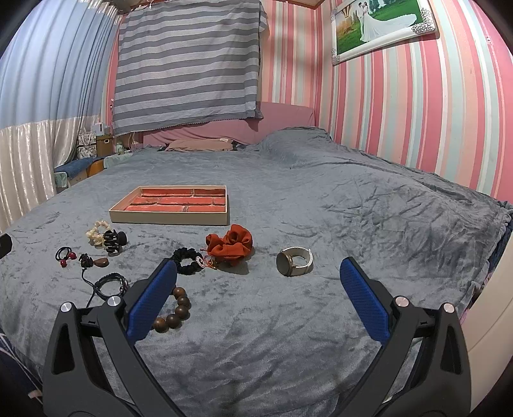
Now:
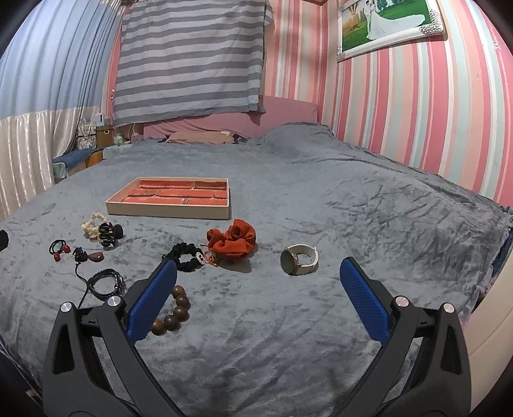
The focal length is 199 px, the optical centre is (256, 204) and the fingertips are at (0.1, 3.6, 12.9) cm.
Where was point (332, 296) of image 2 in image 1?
[326, 294]
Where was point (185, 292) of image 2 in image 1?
[186, 293]
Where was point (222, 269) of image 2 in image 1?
[221, 271]
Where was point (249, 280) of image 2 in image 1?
[247, 281]
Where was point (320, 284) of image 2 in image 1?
[314, 284]
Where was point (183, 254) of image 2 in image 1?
[184, 259]
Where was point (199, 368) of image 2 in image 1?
[198, 362]
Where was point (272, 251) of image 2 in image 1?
[268, 253]
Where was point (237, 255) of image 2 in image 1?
[234, 258]
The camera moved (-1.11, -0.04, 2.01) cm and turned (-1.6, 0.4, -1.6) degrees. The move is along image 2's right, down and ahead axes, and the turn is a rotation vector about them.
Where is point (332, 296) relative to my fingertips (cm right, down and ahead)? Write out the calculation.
In image 1: (326, 294)
Lens distortion: too large to triangulate
Depth by eye: about 26.4 cm
Right of the camera: about 11.6 cm
Down from the camera: about 14.0 cm
Offset = (right, down, depth) - fingertips = (11.6, 14.0, 26.4) - (0.1, 3.6, 12.9) = (11.5, 10.4, 13.5) cm
Would closing now pinch that exact spot? no
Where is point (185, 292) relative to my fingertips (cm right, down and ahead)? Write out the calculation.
In image 1: (186, 293)
Lens distortion: too large to triangulate
Depth by eye: about 25.7 cm
Right of the camera: about -10.3 cm
Down from the camera: about 12.9 cm
Offset = (right, down, depth) - fingertips = (-10.3, 12.9, 25.7) - (0.1, 3.6, 12.9) = (-10.4, 9.3, 12.8) cm
Would closing now pinch that exact spot? no
